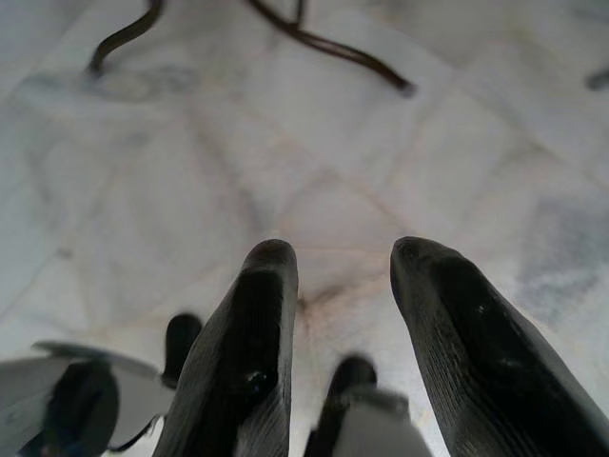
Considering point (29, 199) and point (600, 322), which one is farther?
point (29, 199)

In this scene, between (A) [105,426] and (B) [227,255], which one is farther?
(B) [227,255]

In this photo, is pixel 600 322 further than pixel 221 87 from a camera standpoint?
No

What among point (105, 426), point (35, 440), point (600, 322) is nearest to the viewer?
point (35, 440)

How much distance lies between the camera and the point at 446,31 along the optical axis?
0.819m

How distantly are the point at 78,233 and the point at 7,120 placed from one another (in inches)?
14.01

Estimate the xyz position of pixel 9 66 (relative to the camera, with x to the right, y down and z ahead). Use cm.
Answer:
(-67.6, -37.3, 87.7)

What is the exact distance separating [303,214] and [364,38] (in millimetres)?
413

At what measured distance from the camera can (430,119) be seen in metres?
0.716

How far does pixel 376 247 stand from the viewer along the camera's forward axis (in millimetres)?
661

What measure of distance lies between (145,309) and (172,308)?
0.171 ft

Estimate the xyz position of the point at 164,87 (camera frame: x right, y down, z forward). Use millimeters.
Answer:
(-305, -306, 828)

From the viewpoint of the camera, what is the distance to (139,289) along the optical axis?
0.695 metres

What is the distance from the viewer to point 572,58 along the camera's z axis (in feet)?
2.700

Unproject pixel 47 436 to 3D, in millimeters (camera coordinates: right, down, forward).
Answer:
(-196, 158, 292)

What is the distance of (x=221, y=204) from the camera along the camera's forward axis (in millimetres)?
713

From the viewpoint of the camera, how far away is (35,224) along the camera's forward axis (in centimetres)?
78.5

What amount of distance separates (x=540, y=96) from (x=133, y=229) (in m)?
0.854

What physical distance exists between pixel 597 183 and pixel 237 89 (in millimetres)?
692

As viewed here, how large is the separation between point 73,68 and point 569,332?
3.641ft

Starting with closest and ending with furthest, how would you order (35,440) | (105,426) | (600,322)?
(35,440), (105,426), (600,322)

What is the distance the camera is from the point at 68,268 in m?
0.730

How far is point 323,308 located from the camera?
652 mm
